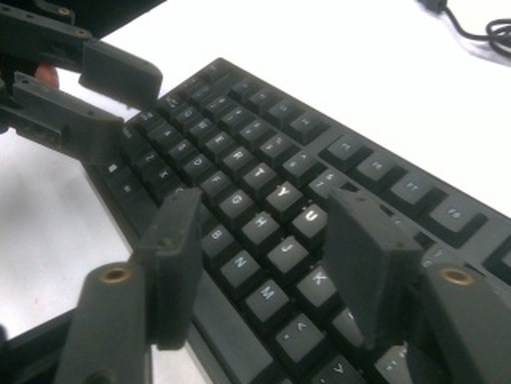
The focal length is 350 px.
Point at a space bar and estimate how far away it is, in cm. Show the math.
Position in the image: (246, 360)
Endpoints: (210, 348), (243, 323)
Apparent size = √((243 - 210)² + (348 - 323)²) = 41 px
Physical size ≈ 1.6 cm
Distance from the camera = focal length · physical size / apparent size = 350 · 1.6 / 41 = 13.7 cm
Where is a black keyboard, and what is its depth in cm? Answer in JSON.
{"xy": [232, 140], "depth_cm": 19.9}
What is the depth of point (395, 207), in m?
0.15
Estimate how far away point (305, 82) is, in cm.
24.9
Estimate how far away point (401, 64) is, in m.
0.23
